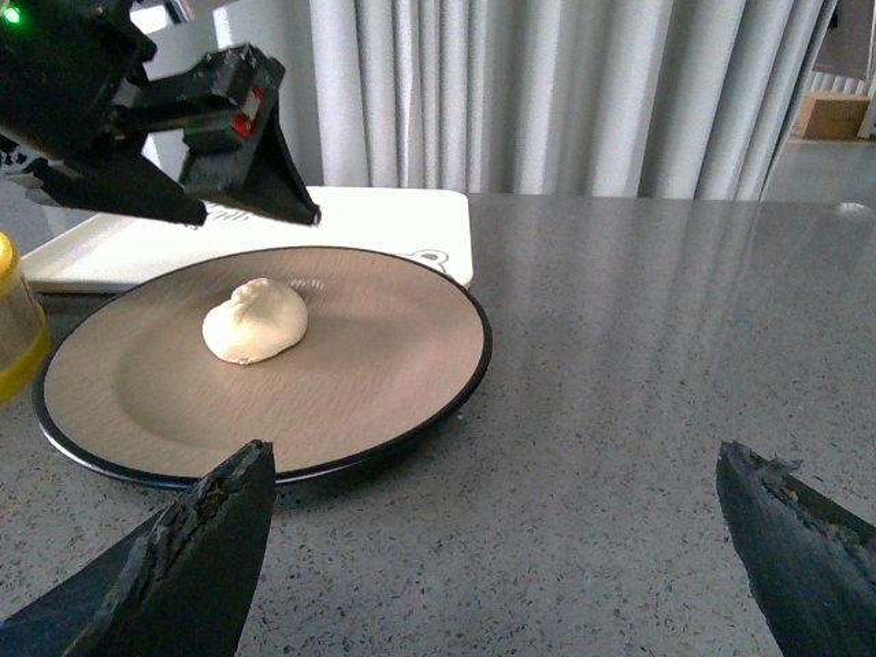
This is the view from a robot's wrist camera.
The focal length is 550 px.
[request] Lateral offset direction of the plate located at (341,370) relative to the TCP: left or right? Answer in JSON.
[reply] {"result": "left"}
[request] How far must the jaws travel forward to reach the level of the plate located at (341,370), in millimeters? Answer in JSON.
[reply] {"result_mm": 175}
